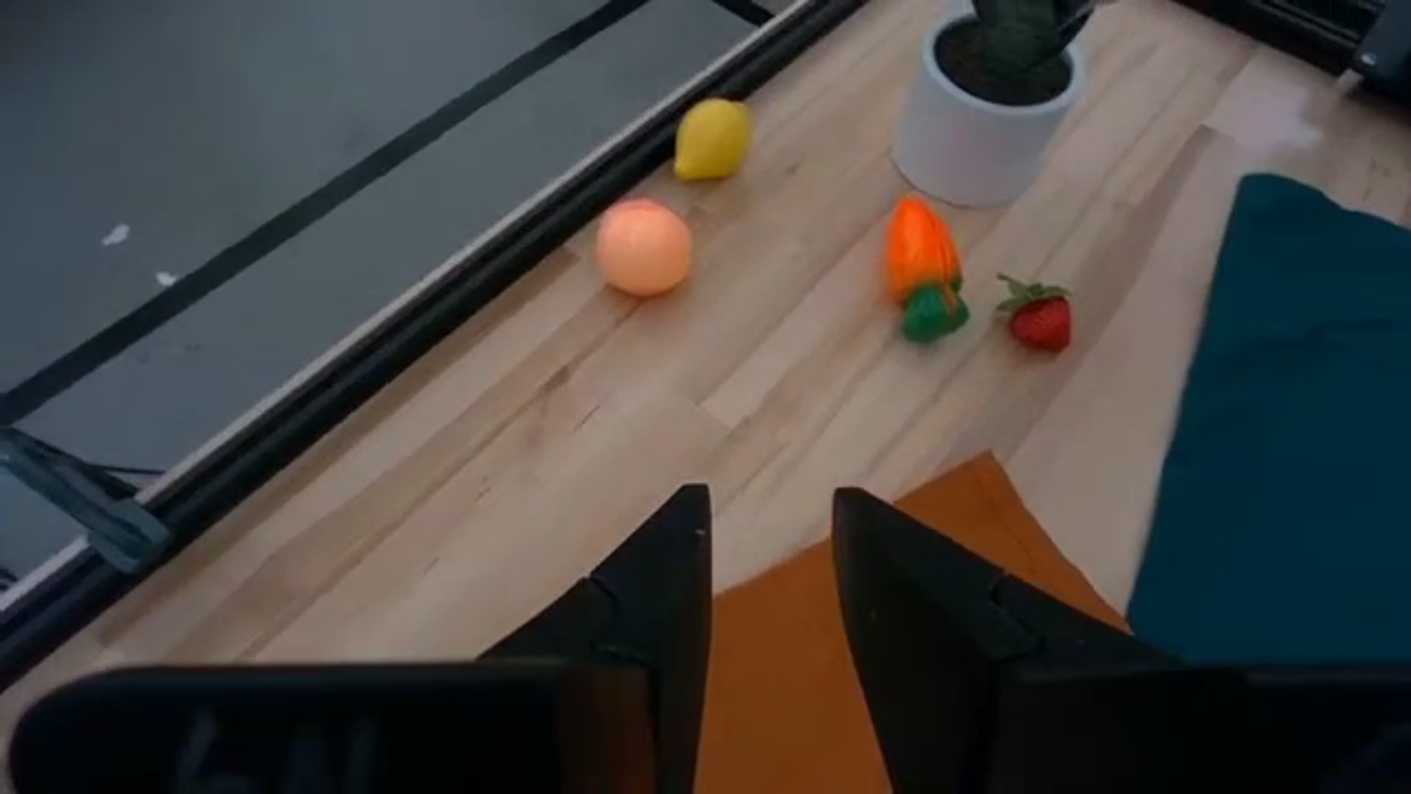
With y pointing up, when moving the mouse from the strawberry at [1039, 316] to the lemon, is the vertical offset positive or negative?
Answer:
positive
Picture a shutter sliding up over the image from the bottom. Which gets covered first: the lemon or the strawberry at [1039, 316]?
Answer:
the strawberry
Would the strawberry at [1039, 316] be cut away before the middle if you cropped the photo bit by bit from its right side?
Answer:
yes
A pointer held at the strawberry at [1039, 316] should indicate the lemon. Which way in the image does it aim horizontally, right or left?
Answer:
left
